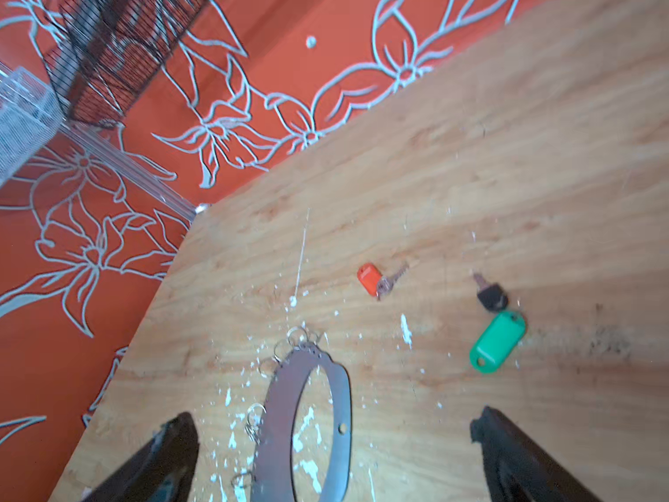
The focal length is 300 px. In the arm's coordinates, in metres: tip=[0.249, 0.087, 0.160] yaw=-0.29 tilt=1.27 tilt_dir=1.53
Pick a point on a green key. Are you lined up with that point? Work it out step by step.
Green key: pixel (497, 342)
Where the gripper would land if lowered vertically: (490, 482)
Gap right in the picture ≈ 0.032 m
Gap up in the picture ≈ 0.076 m
Picture right, in the arm's axes = (cos(yaw), sin(yaw)) = (cos(-0.29), sin(-0.29)) = (0.958, -0.286)
Picture up, in the arm's axes = (-sin(yaw), cos(yaw)) = (0.286, 0.958)
Move = gap right × picture right + gap up × picture up = 0.032 × (0.958, -0.286) + 0.076 × (0.286, 0.958) = (0.052, 0.064) m
Target = tip + move = (0.249, 0.087) + (0.052, 0.064) = (0.301, 0.151) m
Length of the move = √(0.052² + 0.064²) = 0.082 m
Lined up (within 0.02 m)? 0.082 ≥ 0.02, so no
